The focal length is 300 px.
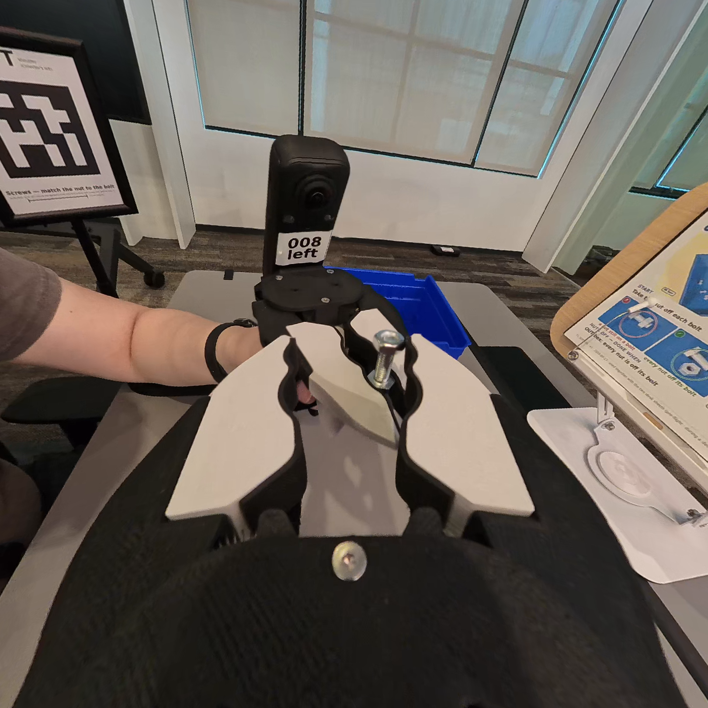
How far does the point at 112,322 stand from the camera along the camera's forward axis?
13.17 inches

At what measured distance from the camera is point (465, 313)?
0.69 m

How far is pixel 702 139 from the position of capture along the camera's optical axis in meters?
2.91

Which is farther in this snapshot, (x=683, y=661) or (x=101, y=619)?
(x=683, y=661)

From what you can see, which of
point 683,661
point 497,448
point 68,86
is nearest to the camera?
point 497,448

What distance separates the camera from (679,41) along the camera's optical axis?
199.1 cm

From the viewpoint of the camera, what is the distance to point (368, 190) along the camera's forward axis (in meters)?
2.67

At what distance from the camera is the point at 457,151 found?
8.620 feet

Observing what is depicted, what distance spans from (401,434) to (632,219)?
15.288 feet

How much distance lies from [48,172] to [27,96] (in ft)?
0.41

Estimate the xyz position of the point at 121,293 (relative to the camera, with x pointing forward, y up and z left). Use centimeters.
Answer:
(177.2, 36.0, 138.9)

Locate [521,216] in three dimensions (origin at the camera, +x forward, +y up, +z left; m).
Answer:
(3.049, 1.410, -1.717)

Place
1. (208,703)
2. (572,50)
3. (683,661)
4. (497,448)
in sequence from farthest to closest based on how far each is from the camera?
(572,50) → (683,661) → (497,448) → (208,703)

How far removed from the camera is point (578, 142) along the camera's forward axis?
2.67m

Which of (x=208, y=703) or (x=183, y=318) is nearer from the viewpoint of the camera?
(x=208, y=703)

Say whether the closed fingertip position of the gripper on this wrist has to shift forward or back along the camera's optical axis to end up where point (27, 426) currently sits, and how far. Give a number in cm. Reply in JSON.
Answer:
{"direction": "forward", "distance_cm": 93.5}

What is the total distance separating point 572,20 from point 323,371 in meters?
3.59

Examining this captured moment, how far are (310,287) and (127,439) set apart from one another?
32.0 cm

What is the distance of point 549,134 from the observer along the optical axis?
264.9cm

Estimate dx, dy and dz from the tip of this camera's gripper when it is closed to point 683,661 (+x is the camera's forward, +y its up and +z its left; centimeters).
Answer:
(12.3, -28.4, -29.8)

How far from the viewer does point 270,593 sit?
0.05 m

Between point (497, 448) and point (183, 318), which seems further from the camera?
point (183, 318)

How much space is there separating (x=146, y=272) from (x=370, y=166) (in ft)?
6.36

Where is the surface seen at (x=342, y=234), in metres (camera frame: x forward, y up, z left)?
(2.864, 1.150, 0.112)

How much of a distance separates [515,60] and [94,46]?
2.80m

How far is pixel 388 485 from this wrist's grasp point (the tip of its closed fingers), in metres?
0.27

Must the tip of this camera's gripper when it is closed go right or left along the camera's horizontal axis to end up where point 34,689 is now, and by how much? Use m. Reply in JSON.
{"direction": "left", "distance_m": 0.042}
